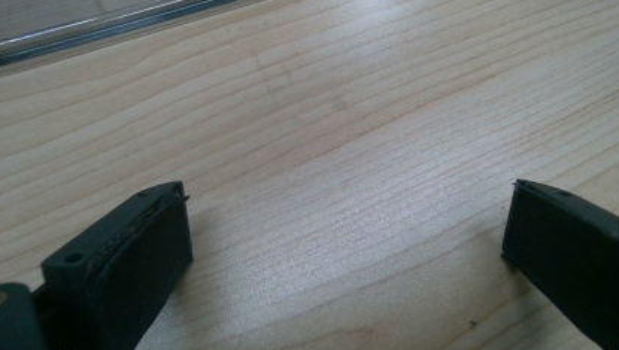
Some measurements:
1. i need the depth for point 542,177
10.7 cm.
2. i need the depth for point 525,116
11.8 cm.
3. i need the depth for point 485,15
14.2 cm.
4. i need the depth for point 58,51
13.6 cm.
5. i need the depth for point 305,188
10.8 cm.
